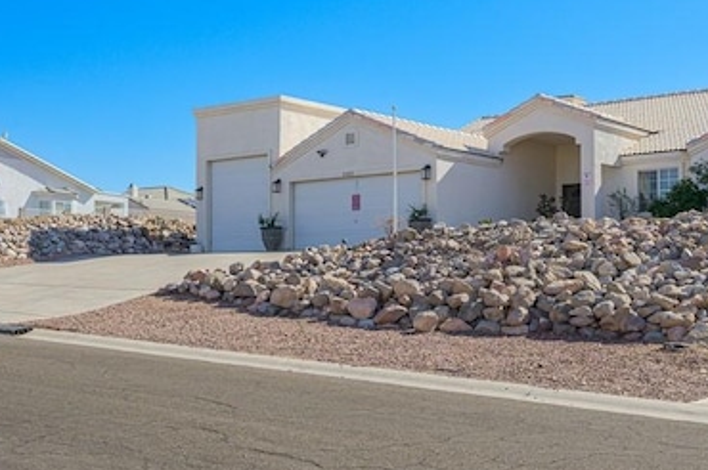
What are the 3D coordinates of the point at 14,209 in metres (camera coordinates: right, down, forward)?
(-19.96, -1.50, 55.50)

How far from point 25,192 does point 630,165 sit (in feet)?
130

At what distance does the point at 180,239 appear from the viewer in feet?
118

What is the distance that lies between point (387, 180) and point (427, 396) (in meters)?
19.0

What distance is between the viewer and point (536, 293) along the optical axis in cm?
1486

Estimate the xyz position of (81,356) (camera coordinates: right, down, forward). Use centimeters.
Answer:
(-398, 178, 1365)

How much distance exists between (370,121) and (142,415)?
2119 cm

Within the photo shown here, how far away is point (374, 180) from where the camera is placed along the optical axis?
29419 millimetres

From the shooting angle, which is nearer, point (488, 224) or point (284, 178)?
point (488, 224)

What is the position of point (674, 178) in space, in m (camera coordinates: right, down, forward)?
(9.41, -1.65, 27.43)

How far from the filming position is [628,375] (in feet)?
37.2

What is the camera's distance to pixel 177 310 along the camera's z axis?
60.6ft

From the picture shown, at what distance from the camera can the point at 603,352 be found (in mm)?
12688

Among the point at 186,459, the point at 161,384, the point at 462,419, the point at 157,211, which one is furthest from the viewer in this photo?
the point at 157,211

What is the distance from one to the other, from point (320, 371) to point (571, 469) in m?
5.74

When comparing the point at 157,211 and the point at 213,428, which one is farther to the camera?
the point at 157,211

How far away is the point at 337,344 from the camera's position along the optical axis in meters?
14.3

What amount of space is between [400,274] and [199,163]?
18.5 m

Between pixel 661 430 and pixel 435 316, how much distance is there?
667 centimetres

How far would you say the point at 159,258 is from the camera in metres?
28.9

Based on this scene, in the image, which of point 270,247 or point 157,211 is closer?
point 270,247

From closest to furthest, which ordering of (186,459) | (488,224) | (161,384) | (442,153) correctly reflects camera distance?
1. (186,459)
2. (161,384)
3. (488,224)
4. (442,153)

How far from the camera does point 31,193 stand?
186ft
